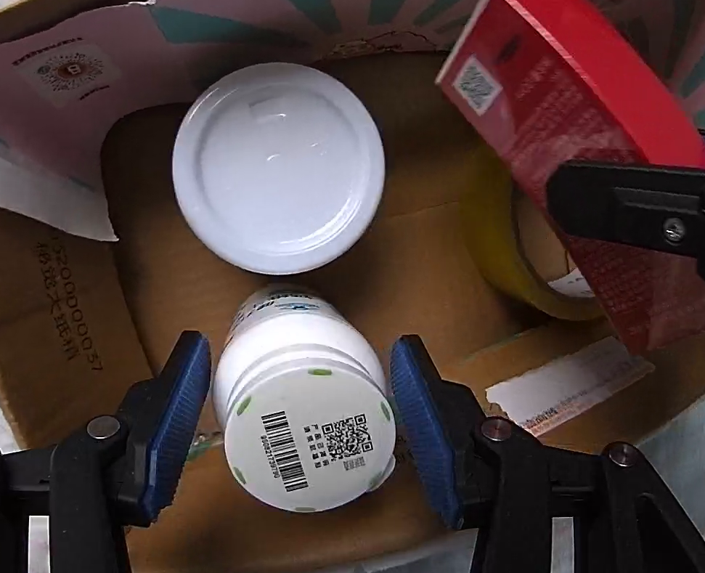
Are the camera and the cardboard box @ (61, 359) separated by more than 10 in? No
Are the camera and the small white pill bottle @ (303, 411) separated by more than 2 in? Yes
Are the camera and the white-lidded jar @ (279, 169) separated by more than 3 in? Yes
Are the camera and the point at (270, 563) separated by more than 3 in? Yes
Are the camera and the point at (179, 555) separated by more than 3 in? Yes
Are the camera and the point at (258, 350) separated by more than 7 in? No
